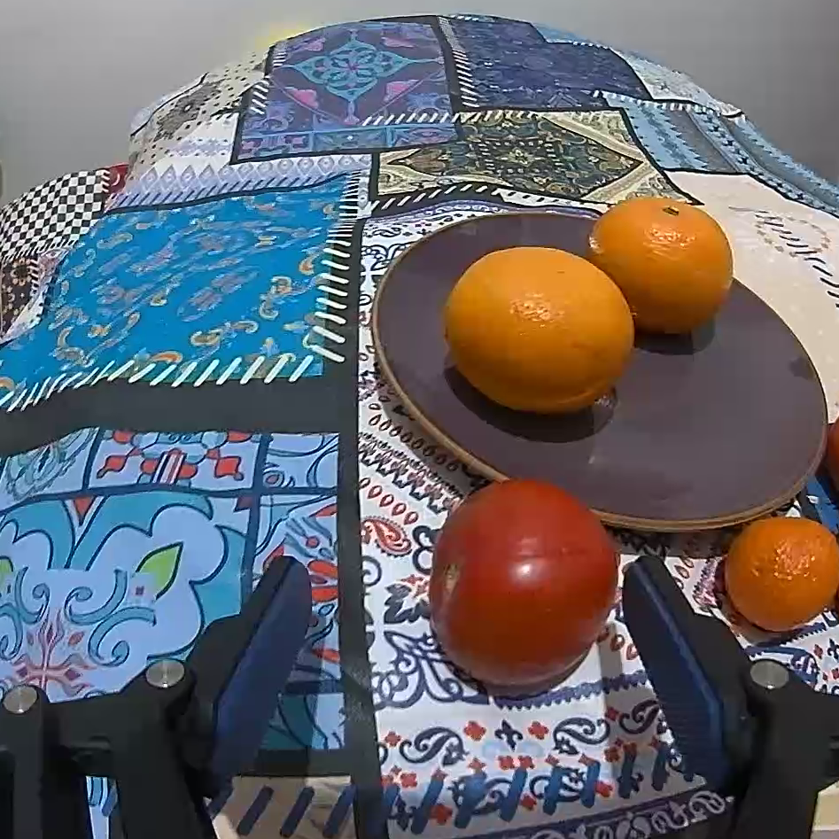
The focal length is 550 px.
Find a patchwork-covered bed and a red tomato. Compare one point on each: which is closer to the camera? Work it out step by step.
Patchwork-covered bed: pixel (185, 296), depth ≈ 23.5 cm
Red tomato: pixel (522, 584), depth ≈ 11.1 cm
Comparison: 11.1 < 23.5
Closer to the camera: red tomato
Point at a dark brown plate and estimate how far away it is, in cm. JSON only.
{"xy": [717, 429], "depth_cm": 19.8}
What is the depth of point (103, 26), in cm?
80.7
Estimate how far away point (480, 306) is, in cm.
17.0
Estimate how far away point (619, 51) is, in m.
0.548
